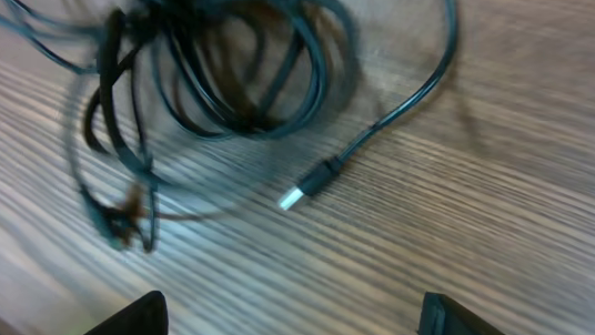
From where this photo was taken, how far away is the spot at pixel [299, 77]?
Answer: I'd say 161 millimetres.
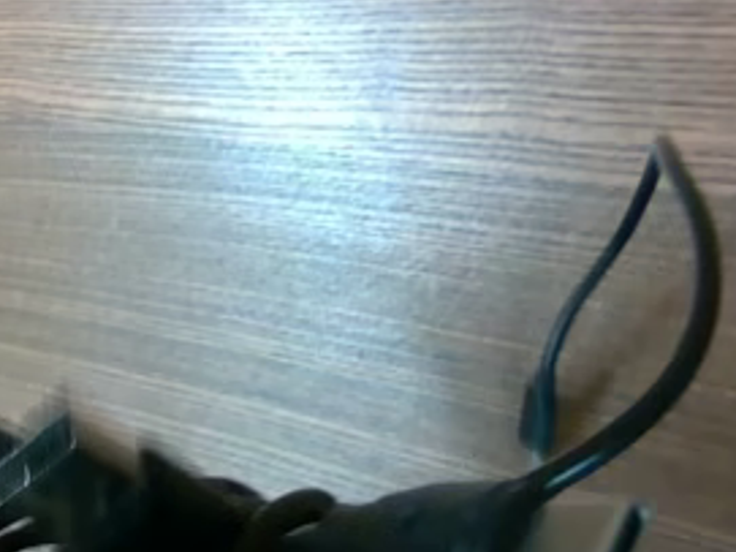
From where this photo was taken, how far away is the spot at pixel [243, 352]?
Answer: I'd say 285 millimetres.
